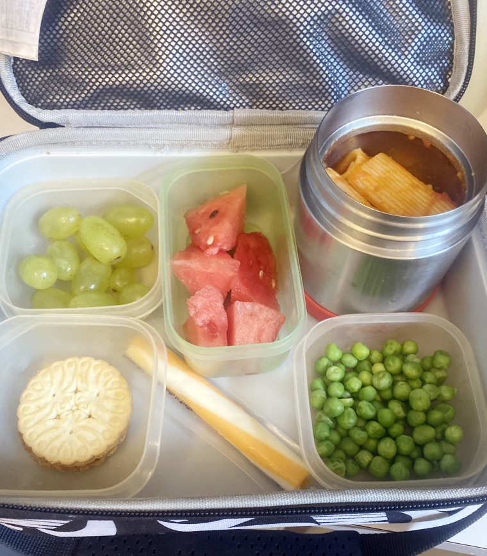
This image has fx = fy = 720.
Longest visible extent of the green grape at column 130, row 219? about 2.8 cm
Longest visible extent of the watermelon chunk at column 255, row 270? about 3.8 cm
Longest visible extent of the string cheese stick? about 11.2 cm
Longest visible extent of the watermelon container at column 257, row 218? about 11.8 cm
